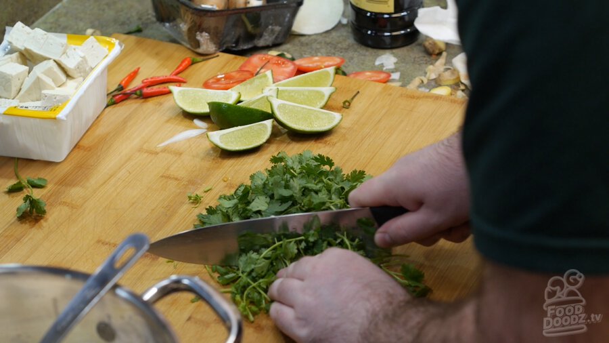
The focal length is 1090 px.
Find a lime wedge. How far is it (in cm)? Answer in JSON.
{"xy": [304, 95], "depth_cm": 96.5}
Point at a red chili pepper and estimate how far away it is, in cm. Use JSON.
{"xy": [189, 64], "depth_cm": 103.6}
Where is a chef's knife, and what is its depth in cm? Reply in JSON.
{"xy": [231, 232], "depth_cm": 78.8}
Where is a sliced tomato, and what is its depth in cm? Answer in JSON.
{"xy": [271, 64], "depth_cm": 103.2}
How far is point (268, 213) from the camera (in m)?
0.807
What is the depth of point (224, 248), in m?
0.792
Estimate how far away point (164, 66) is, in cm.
103.8
